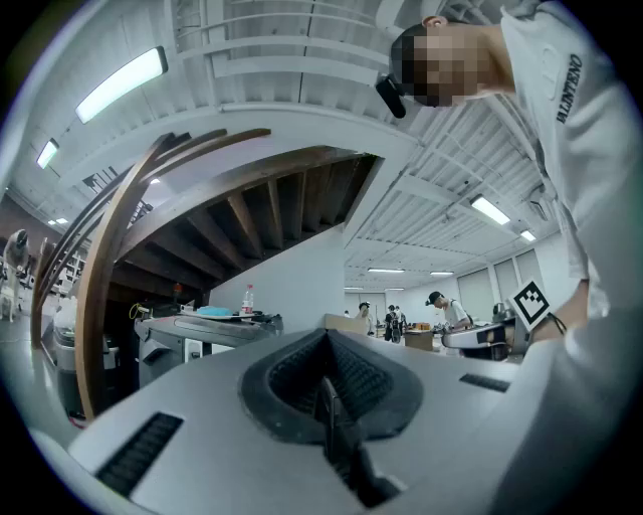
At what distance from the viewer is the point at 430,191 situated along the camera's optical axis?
59.80 inches

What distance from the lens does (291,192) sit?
121.0 cm

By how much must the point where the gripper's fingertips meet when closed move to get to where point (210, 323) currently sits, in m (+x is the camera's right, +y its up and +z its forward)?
(-0.486, -0.233, 0.410)

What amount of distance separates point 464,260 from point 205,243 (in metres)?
5.969

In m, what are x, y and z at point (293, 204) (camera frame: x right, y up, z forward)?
(-0.280, 0.473, 1.355)

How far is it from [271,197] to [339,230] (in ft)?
4.633

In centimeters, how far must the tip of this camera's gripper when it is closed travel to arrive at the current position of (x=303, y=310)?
184.4

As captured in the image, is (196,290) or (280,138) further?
(196,290)

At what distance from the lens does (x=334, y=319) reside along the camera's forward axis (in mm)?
1833

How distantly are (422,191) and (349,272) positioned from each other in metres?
3.357

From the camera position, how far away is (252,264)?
180.7 cm

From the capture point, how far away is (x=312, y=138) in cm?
97.6

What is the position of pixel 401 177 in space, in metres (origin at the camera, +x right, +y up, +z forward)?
(0.755, 0.763, 1.293)

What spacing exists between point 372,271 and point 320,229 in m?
2.605

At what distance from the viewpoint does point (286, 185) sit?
1.136m

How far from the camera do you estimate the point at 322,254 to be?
2116mm

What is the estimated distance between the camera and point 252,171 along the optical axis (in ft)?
2.647

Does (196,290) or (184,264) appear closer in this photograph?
(184,264)

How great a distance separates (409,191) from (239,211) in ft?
5.612

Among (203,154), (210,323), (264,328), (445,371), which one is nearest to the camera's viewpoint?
(445,371)

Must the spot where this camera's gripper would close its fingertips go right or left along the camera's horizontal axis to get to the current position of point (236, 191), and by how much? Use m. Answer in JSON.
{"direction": "left", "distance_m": 0.514}

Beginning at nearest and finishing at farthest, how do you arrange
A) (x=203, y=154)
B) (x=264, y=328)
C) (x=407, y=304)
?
(x=264, y=328)
(x=203, y=154)
(x=407, y=304)

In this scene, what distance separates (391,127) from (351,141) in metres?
0.336

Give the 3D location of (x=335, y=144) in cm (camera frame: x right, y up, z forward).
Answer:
(8.6, 86.6, 102.5)

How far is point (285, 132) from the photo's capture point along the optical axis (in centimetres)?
92.1

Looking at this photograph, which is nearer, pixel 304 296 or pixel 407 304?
pixel 304 296

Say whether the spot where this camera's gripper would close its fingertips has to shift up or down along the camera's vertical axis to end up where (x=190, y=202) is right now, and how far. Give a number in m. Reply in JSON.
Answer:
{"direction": "up", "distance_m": 0.351}
